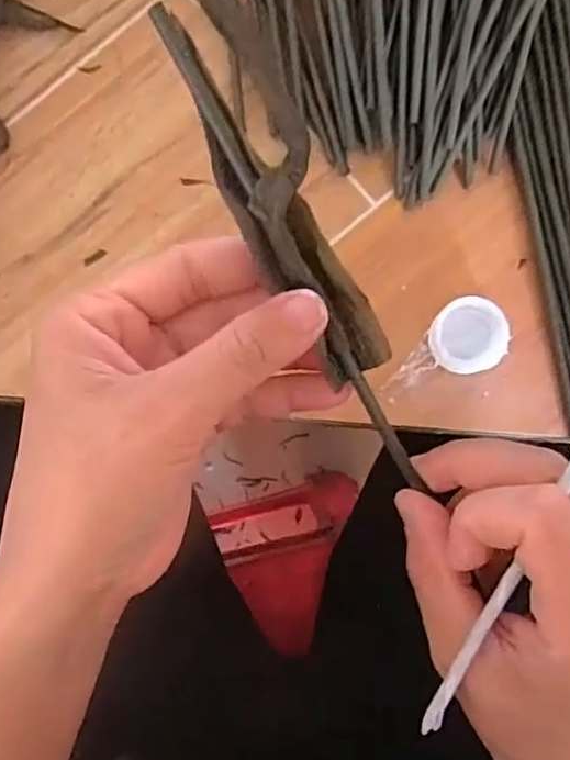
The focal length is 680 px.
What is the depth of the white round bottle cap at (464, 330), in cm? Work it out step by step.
Edge pixels: (427, 335), (510, 335)
Actual span ≈ 3.7 cm
Span in the image = 510 - 427 = 83 px
Distance = focal length × actual span / span in the image = 680 × 3.7 / 83 = 30.3 cm
